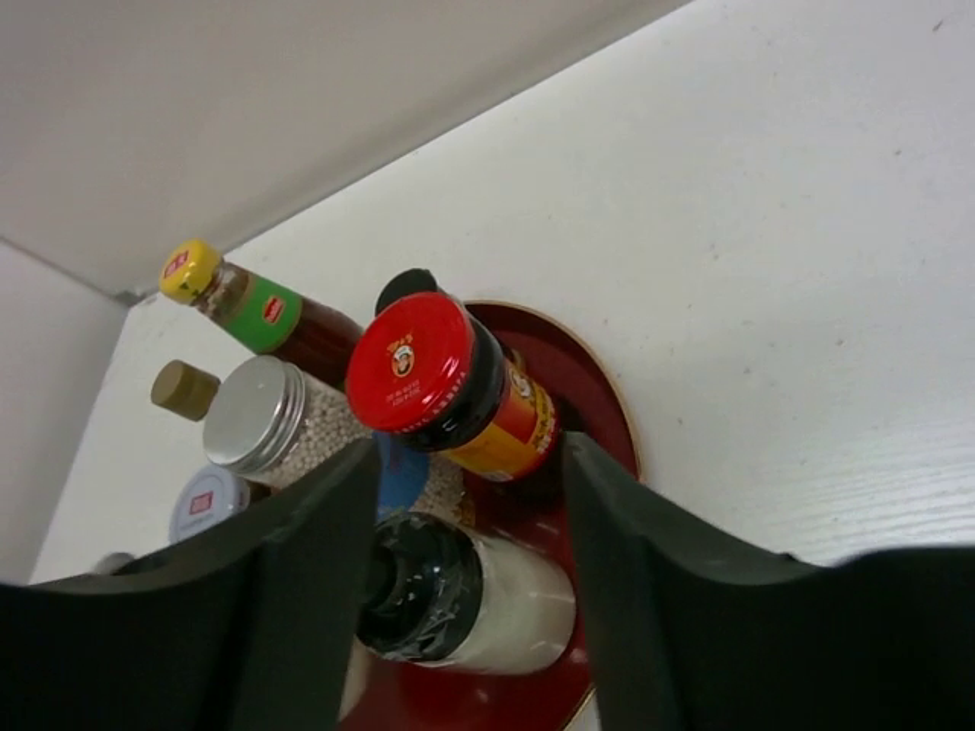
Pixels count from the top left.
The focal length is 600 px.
Measured at the fingertips, my distance to the dark red round tray near (597,401) is 0.215 m.
The fingertips would draw even with the green-labelled bottle near (261,306) after a forward move of 0.150 m.
The off-center distance of the green-labelled bottle near (261,306) from the gripper centerline is 0.115 m left.
